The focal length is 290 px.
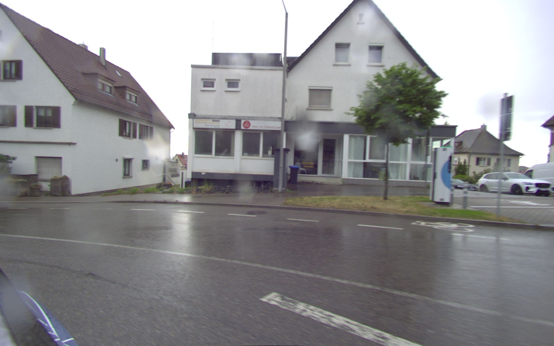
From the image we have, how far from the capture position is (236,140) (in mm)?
16289

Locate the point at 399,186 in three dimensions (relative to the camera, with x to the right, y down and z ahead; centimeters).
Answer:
(690, 79, 1562)

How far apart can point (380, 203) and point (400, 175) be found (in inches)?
297

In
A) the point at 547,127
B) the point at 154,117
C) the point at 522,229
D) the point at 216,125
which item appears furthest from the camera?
the point at 547,127

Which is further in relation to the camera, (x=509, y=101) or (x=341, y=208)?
(x=341, y=208)

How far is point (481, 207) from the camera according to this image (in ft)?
28.3

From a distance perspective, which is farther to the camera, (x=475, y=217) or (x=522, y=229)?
(x=475, y=217)

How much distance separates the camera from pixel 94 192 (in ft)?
65.5

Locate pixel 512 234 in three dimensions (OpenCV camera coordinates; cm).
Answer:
(493, 125, 593)

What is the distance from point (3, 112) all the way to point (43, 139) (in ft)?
11.2

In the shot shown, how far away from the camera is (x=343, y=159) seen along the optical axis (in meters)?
15.9

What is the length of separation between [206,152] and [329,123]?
7152mm

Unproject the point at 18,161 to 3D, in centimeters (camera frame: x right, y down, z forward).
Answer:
(-1603, -63, 1817)

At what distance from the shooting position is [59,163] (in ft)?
59.3

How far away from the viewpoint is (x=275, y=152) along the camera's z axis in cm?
1620

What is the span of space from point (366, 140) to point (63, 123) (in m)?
18.2

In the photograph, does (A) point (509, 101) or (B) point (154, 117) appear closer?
(A) point (509, 101)

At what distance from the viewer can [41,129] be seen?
18.0 m

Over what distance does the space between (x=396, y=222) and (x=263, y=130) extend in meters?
9.85

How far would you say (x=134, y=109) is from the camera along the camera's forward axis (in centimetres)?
2508

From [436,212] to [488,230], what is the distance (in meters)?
1.44

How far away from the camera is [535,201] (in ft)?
32.5

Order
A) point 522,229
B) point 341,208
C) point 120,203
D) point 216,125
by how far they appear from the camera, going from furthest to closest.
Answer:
point 216,125
point 120,203
point 341,208
point 522,229
